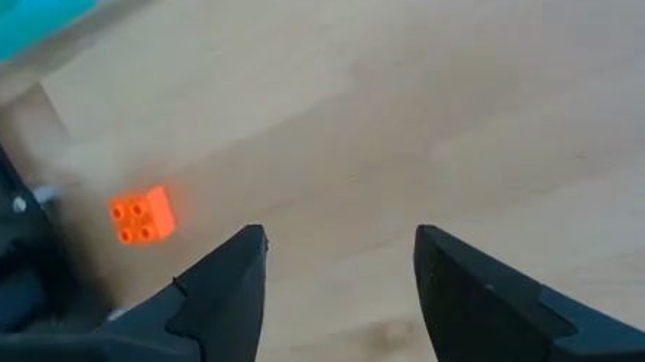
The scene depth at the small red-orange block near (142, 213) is 299 millimetres.
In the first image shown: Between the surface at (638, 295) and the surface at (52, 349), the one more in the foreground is the surface at (52, 349).
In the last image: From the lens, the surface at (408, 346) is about 306 millimetres away.
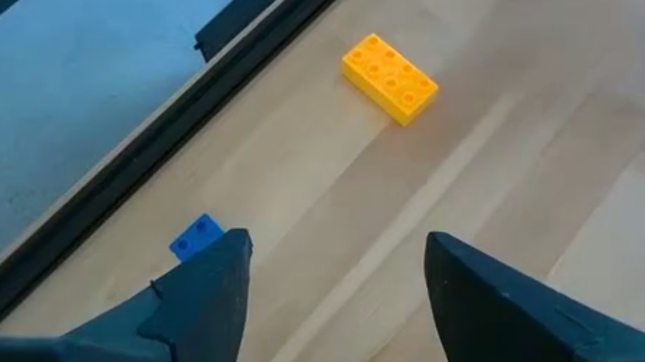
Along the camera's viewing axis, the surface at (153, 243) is 311 millimetres out.
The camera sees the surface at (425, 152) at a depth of 332 millimetres.
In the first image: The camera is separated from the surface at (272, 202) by 295 millimetres.
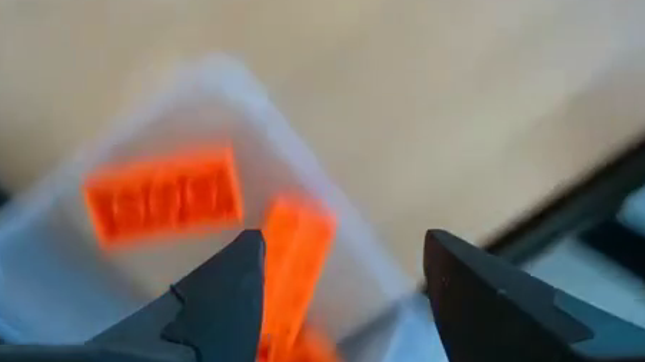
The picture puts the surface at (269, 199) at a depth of 240 millimetres.
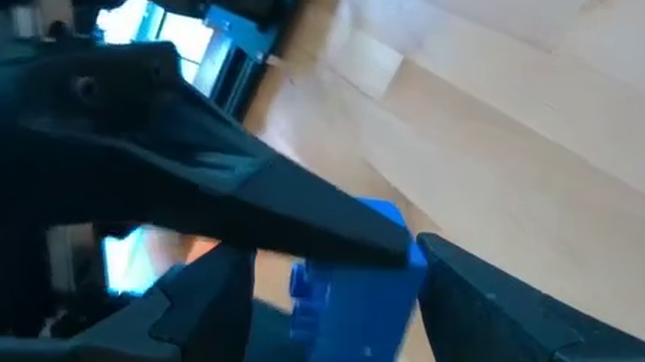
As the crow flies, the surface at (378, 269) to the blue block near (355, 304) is 11 millimetres.
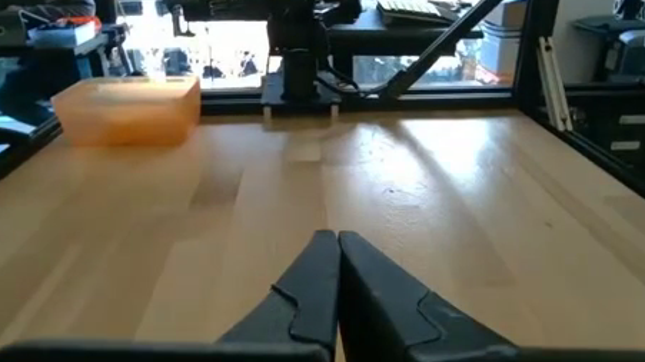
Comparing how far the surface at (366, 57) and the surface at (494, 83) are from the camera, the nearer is the surface at (494, 83).
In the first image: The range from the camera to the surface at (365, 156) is 273 millimetres.
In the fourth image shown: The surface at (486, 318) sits 74 millimetres from the camera.
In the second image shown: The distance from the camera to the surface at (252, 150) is 333 millimetres.
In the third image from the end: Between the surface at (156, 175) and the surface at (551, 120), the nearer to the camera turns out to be the surface at (156, 175).
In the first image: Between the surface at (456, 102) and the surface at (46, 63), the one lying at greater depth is the surface at (46, 63).
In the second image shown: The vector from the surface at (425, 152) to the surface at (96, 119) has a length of 1183 millimetres.
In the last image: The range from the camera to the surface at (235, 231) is 438 millimetres.
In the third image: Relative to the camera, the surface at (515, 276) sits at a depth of 80 millimetres.
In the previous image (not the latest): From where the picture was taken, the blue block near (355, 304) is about 107 millimetres away.
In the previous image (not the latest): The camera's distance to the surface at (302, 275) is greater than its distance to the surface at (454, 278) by 32 millimetres.
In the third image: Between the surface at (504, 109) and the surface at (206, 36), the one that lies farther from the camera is the surface at (504, 109).
